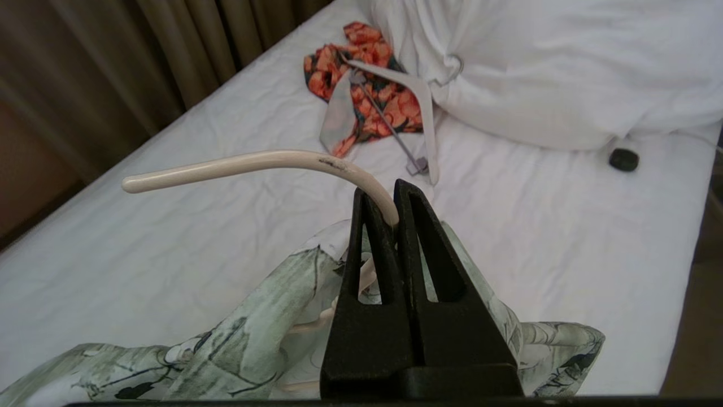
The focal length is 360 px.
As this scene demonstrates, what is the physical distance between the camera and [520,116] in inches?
32.43

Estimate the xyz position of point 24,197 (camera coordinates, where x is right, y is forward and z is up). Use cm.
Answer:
(-136.1, 143.7, 2.3)

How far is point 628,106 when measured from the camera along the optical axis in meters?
0.755

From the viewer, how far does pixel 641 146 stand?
34.26 inches

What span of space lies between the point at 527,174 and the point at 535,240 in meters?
0.174

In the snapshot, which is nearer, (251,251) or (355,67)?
(251,251)

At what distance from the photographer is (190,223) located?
78.1cm

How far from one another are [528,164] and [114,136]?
5.690 ft

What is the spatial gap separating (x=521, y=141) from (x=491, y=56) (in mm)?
213

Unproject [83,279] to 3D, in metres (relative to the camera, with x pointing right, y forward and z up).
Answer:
(-0.555, 0.712, -0.152)

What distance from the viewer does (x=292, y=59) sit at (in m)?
1.072

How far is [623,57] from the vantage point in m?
0.710

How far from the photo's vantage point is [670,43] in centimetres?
70.3

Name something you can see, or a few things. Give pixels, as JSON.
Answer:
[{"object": "shirt", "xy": [248, 333]}, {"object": "cream hanger", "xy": [254, 161]}]

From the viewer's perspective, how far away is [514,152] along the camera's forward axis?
2.858 feet

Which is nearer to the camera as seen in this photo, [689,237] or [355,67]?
[689,237]

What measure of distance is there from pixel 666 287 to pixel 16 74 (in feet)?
6.644

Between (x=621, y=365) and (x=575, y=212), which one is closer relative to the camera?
(x=621, y=365)
